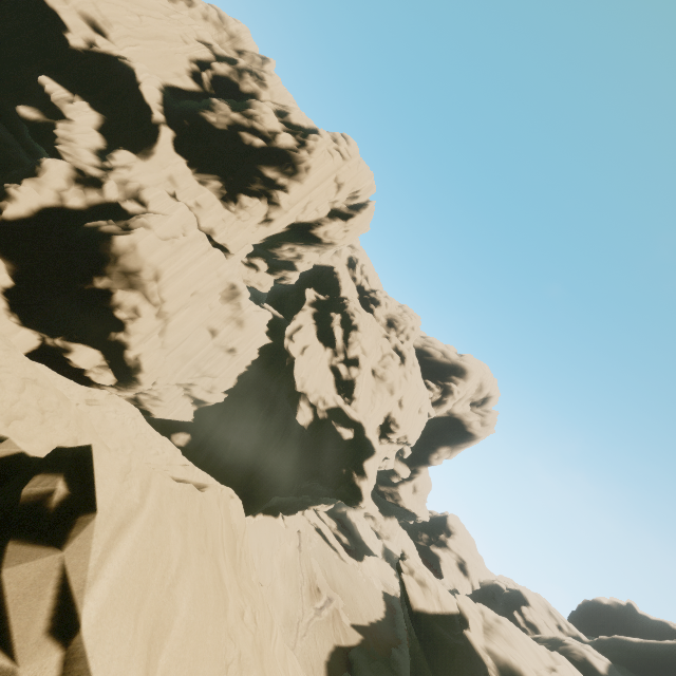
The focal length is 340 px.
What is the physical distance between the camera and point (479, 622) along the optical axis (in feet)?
95.1

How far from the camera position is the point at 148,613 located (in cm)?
333

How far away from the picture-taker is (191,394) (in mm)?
32844

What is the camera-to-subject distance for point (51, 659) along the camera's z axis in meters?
2.41

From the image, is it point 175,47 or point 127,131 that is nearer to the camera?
point 127,131

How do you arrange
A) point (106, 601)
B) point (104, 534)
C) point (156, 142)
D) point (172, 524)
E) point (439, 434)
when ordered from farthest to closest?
1. point (439, 434)
2. point (156, 142)
3. point (172, 524)
4. point (104, 534)
5. point (106, 601)

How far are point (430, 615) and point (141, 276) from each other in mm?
38526

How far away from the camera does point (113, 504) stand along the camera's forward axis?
3.42m

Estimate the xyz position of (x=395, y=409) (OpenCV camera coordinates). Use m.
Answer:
(8.06, 9.99, 47.34)

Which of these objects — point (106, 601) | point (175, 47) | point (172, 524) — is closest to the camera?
point (106, 601)

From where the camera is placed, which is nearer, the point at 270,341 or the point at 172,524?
the point at 172,524

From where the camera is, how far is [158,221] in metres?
25.2

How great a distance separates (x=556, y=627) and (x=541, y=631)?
5.05m

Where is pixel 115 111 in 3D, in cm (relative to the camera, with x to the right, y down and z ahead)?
(-1920, -1956, 2919)

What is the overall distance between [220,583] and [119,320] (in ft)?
85.6

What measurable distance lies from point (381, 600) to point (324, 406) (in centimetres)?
4350

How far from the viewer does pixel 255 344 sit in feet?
117

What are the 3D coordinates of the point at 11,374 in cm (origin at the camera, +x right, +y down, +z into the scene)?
(-531, 59, 549)

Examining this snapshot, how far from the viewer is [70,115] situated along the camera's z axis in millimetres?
26266

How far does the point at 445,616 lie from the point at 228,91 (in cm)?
5791

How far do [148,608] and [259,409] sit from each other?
34996 millimetres

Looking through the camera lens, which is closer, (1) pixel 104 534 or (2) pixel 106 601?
(2) pixel 106 601

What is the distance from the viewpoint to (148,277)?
25.7 metres
